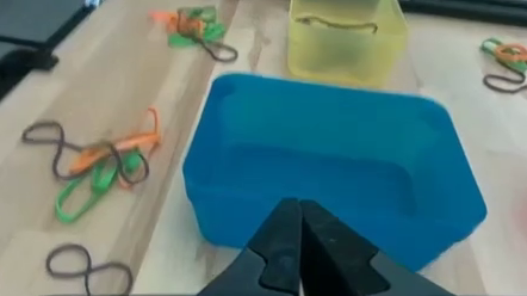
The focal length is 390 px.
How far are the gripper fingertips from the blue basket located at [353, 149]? 24.6 centimetres in a straight line.
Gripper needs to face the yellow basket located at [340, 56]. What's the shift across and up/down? About 7.1 centimetres right and 0.1 centimetres up.
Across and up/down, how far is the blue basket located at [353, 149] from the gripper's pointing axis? Move 6.8 centimetres right and 6.7 centimetres down.
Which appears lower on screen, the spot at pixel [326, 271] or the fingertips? The spot at pixel [326, 271] is lower in the image.
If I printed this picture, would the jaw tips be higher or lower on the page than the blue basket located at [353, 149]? The jaw tips are lower in the picture.
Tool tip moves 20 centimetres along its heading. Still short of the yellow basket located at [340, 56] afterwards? Yes.
